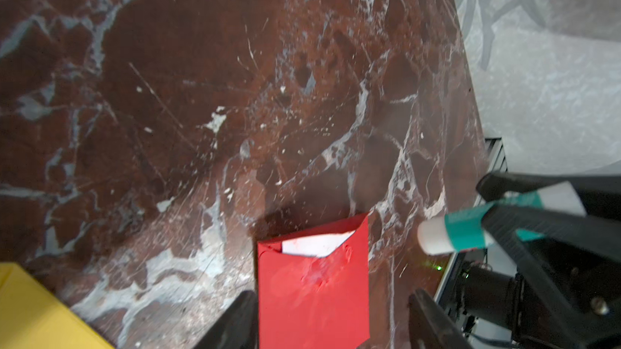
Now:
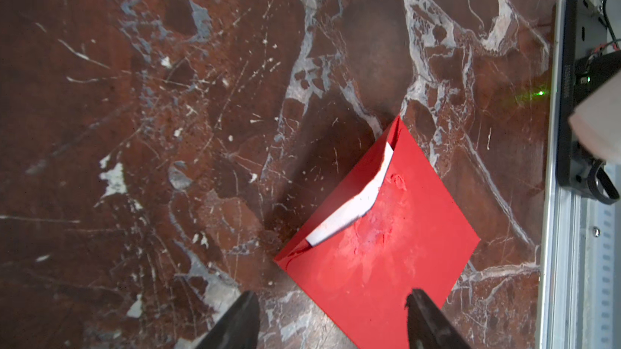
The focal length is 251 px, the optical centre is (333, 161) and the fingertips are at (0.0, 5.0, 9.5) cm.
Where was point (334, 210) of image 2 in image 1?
[305, 239]
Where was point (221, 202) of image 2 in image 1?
[254, 182]
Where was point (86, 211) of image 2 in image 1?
[190, 125]
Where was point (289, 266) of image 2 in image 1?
[262, 255]
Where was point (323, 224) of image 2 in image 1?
[296, 243]
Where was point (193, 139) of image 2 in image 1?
[266, 135]
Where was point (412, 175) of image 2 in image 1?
[356, 256]
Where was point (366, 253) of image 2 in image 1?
[306, 284]
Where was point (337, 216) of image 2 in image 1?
[306, 245]
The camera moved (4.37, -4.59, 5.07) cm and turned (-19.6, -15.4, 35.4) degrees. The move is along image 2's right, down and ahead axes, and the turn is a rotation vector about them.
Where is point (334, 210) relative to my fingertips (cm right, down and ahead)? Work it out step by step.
Same point in image 1: (305, 239)
Lens distortion: small
Without the rotation = (305, 239) rotated by (19.6, 15.4, -35.4) degrees = (393, 138)
Shift in y = 138 - 210 = -72 px
Pixels from centre = 138 - 161 = -23 px
Depth = (focal length · move down - pixels from centre · move ahead) / shift = (251 · (-4.59) - (-23) · 5.07) / (-72) = (-1152.09 - (-116.61)) / (-72) = -1035.48 / (-72) = 14.4 cm
Right of the camera ≈ 0.0 cm
Down from the camera ≈ 2.6 cm
From the fingertips = (right, down, depth) - fingertips = (0.0, 2.6, 14.4) - (0.0, 5.0, 9.5) = (0.0, -2.4, 4.9) cm
Between the fingers? no
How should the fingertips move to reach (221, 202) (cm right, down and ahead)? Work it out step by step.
Same point in image 1: (254, 182)
Lens distortion: small
Without the rotation = (254, 182) rotated by (19.6, 15.4, -35.4) degrees = (320, 122)
Shift in x = 320 - 221 = 99 px
Pixels from centre = 320 - 333 = -13 px
Depth = (focal length · move right - pixels from centre · move ahead) / shift = (251 · 4.37 - (-13) · 5.07) / 99 = (1096.87 - (-65.91)) / 99 = 1162.78 / 99 = 11.7 cm
Right of the camera = (x - centre x) · depth / focal length = (221 - 333) · 11.7 / 251 = -5.2 cm
Down from the camera = (y - centre y) · depth / focal length = (202 - 161) · 11.7 / 251 = 1.9 cm
From the fingertips = (right, down, depth) - fingertips = (-5.2, 1.9, 11.7) - (0.0, 5.0, 9.5) = (-5.2, -3.1, 2.2) cm
Between the fingers? no
